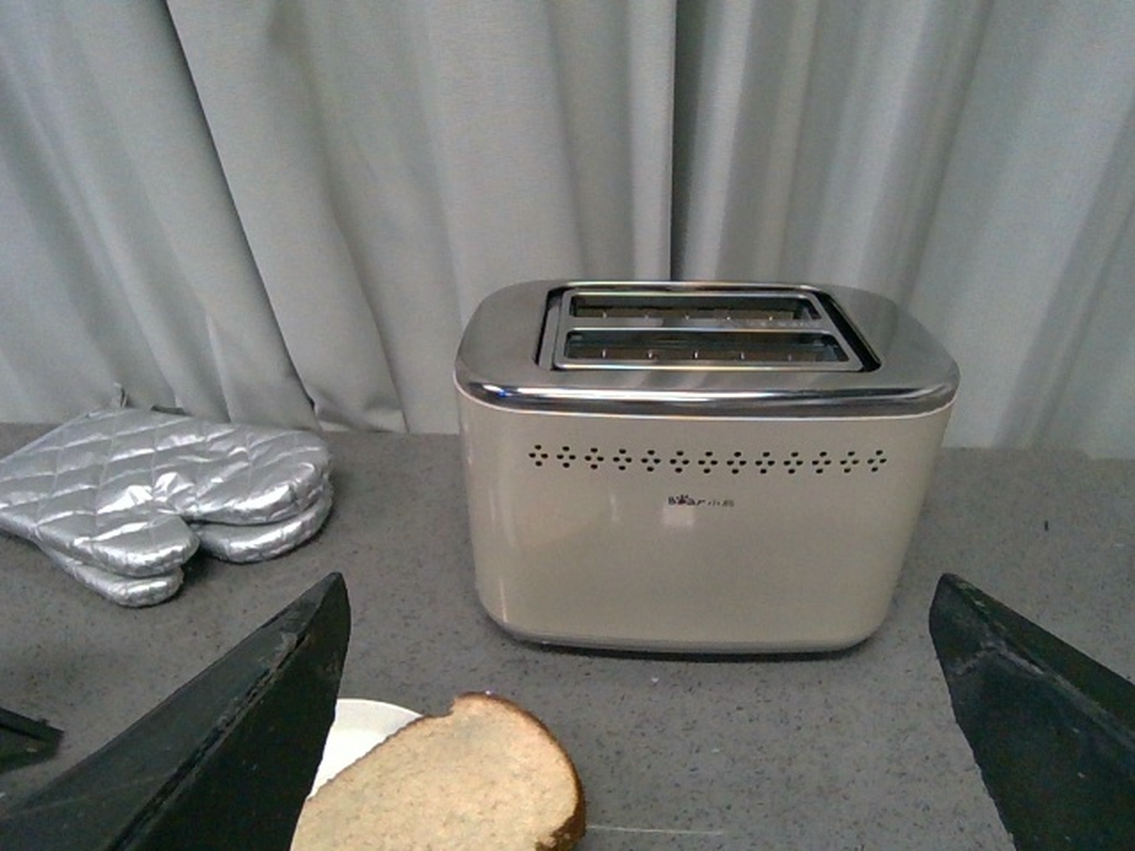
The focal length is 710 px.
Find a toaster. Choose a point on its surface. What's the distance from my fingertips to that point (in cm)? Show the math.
Where the fingertips would meet: at (623, 592), depth ~ 10.0 cm
Toaster: at (699, 460), depth ~ 33.6 cm
Ahead = object depth - fingertip depth = 33.6 - 10.0 = 23.6 cm
Right of the fingertips ~ 5.5 cm
Down from the fingertips ~ -1.0 cm
Straight-line distance = sqrt(ahead**2 + right**2 + down**2) = sqrt(23.6**2 + 5.5**2 + (-1.0)**2) = 24.3 cm
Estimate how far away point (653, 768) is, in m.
0.36
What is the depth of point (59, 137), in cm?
51.8
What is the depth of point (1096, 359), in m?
0.60
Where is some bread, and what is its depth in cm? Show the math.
Position in the image: (479, 779)
Opposite edges: (343, 772), (575, 772)
Apparent span = 575 - 343 = 232 px
Physical span ~ 11.1 cm
Distance = focal length * physical span / apparent span = 710 * 11.1 / 232 = 34.0 cm
